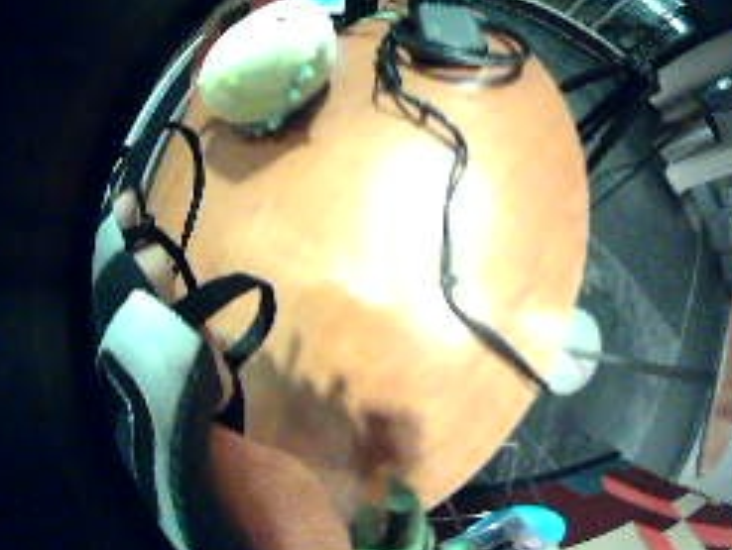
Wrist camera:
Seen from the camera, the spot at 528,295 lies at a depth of 13 cm.
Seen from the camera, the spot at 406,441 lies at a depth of 14 cm.
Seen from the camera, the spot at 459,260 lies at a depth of 15 cm.
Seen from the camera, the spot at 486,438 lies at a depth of 13 cm.
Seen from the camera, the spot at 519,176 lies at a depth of 15 cm.
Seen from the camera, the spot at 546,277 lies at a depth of 13 cm.
